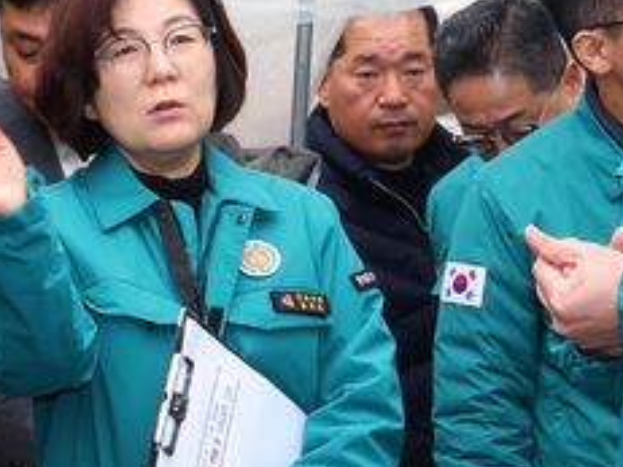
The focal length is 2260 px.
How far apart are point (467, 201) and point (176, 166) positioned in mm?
553

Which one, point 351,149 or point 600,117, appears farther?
point 351,149

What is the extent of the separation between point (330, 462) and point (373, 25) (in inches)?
67.3

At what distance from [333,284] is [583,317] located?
96cm

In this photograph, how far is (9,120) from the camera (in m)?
3.88

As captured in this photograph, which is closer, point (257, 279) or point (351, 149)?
point (257, 279)

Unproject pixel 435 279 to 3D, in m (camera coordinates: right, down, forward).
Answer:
(0.24, 0.09, 4.39)

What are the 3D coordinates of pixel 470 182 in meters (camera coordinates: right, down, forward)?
(0.27, -0.09, 3.86)

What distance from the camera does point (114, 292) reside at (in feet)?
10.6

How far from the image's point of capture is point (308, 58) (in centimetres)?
474

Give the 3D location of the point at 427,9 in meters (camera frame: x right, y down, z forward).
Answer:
(0.23, -0.45, 4.57)

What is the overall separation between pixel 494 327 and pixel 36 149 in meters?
0.85

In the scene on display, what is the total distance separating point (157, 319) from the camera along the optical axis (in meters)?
3.21

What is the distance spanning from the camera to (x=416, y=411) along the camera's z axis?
4.18 m

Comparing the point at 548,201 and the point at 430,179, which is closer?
the point at 548,201

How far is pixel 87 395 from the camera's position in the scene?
322cm

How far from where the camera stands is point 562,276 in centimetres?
252

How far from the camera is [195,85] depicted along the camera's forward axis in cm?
334

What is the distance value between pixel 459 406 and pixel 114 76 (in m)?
0.76

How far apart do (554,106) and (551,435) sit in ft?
4.69

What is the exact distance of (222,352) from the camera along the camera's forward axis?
3.16 m
